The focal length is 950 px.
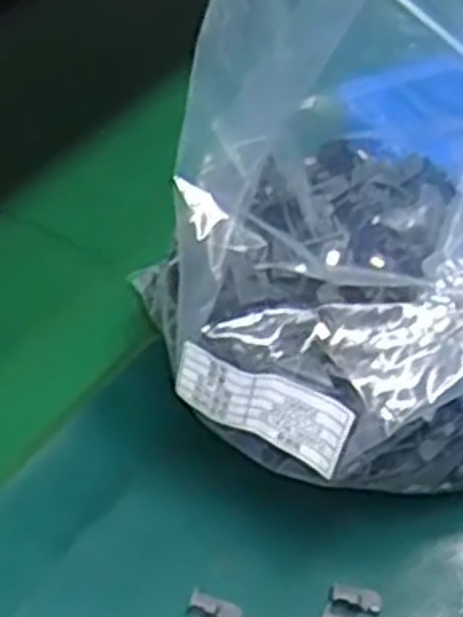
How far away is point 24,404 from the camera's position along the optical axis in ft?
1.524

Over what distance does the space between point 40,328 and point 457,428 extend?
223 mm

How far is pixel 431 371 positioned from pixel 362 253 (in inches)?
3.16

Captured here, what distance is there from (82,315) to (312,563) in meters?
0.183

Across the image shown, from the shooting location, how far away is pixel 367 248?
411 mm

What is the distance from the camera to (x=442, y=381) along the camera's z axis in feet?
1.154

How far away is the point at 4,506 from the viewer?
41.8 cm

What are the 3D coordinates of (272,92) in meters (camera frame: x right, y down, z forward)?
(0.017, -0.087, 0.390)

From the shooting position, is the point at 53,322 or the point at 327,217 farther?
the point at 53,322

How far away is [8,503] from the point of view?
42.0 centimetres

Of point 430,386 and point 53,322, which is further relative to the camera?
point 53,322

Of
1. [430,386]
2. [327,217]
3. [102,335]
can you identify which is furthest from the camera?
[102,335]

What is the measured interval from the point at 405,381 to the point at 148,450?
0.472 feet

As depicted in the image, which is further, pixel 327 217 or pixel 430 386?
pixel 327 217

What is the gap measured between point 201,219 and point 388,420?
0.331 feet

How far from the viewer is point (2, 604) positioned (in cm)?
39.1

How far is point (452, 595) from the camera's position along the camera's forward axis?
410 mm

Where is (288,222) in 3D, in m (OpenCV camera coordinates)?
(0.025, -0.037, 0.420)

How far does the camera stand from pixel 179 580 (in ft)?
1.321

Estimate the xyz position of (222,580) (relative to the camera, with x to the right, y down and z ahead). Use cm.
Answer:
(-0.4, 11.7, 40.3)

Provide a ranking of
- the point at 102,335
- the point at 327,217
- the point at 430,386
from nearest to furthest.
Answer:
the point at 430,386 < the point at 327,217 < the point at 102,335

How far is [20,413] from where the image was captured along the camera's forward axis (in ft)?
1.517

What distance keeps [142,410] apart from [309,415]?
118mm
